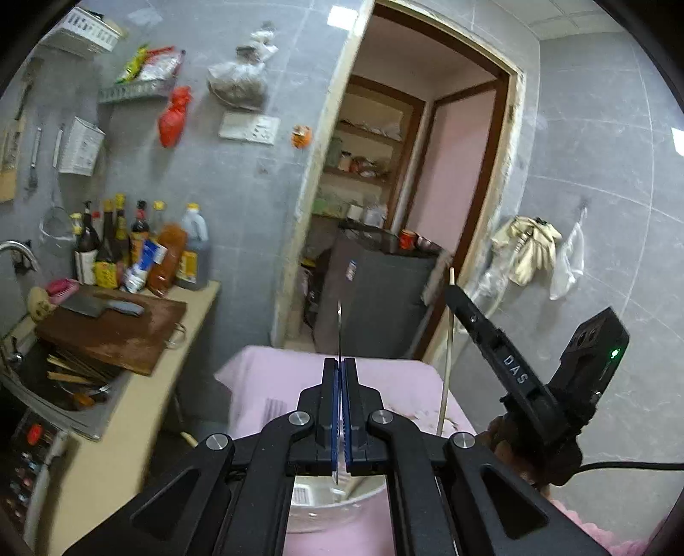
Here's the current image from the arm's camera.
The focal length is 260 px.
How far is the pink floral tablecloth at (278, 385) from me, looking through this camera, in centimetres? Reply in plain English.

The depth of the pink floral tablecloth at (278, 385) is 48.7 cm.

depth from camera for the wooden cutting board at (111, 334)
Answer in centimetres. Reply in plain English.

Along the camera's viewing axis, the wooden cutting board at (111, 334) is 39.6 cm out.

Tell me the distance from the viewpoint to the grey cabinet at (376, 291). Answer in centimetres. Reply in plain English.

The scene depth at the grey cabinet at (376, 291) is 136.6 cm.

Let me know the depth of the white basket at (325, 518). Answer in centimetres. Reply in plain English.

Relative to the camera, the white basket at (325, 518) sits at a depth of 22.2 cm.

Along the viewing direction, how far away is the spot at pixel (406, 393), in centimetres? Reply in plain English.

The spot at pixel (406, 393) has a depth from the camera of 56.5 cm.

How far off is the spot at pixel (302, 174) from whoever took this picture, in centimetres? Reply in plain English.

The photo places the spot at pixel (302, 174) at a depth of 73.1 cm.

